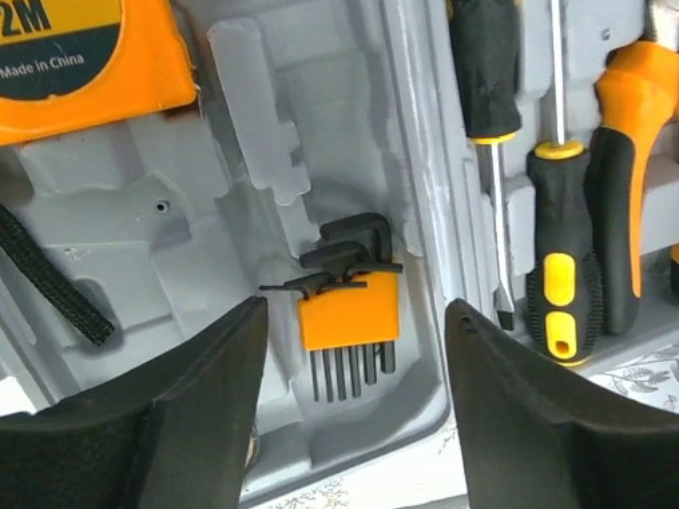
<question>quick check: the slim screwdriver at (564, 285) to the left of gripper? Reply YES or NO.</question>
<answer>NO</answer>
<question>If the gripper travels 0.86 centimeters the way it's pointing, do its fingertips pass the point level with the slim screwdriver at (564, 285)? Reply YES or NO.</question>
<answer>NO</answer>
